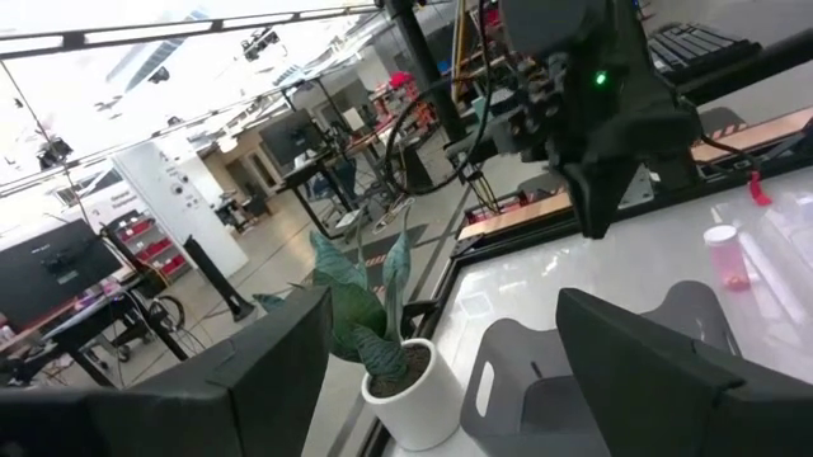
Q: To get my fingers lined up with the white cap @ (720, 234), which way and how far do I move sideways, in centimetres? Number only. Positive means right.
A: 28.9
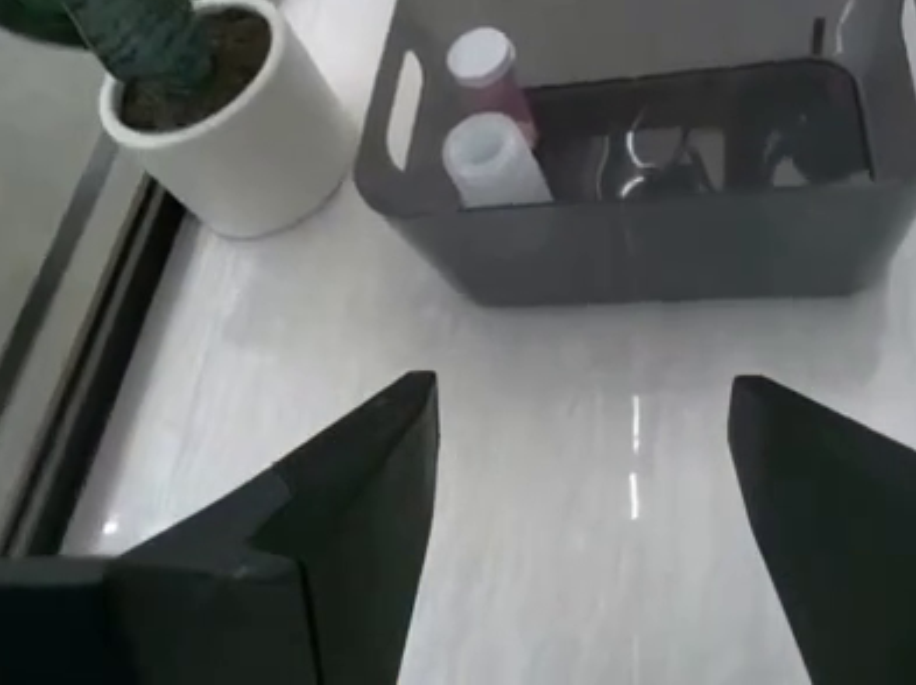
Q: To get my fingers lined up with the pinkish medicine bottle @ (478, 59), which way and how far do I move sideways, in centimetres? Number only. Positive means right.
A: -2.7
